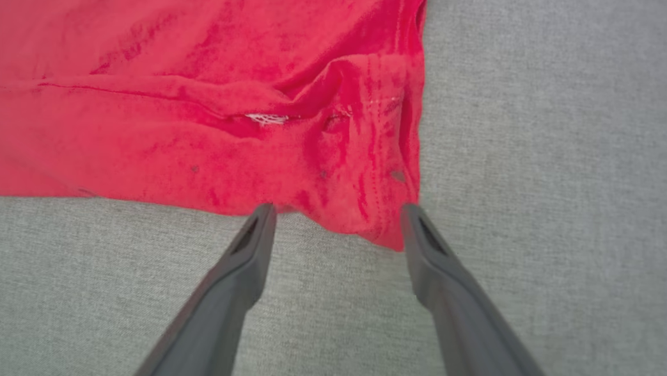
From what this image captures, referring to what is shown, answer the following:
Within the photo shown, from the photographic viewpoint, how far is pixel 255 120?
0.529 ft

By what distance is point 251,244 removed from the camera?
87mm

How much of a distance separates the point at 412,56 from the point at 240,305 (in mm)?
157

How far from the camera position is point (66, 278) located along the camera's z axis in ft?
0.535

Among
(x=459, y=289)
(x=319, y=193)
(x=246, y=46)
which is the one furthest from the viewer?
(x=246, y=46)

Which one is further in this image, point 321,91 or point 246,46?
point 246,46

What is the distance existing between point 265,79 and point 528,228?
0.159m

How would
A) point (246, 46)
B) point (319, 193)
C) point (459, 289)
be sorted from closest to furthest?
point (459, 289) < point (319, 193) < point (246, 46)

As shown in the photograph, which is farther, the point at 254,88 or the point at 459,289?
the point at 254,88

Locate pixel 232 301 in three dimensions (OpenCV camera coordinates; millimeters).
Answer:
(-24, 27, 73)

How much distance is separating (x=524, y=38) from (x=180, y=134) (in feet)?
0.675

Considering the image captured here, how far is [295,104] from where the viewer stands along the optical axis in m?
0.156

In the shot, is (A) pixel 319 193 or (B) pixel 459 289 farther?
(A) pixel 319 193

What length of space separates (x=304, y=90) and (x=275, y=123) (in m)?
0.022

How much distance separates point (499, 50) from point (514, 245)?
11.4cm

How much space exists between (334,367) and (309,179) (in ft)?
0.299

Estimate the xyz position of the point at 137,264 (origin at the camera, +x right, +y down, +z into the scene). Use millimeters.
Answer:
(-103, 40, 162)

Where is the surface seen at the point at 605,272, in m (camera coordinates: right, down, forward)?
(0.136, 0.042, 0.151)

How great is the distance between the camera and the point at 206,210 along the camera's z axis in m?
0.161

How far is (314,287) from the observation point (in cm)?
15.4

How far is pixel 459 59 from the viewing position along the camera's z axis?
0.183 metres

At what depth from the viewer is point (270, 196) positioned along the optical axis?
0.152 m

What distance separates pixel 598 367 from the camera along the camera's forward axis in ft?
0.468
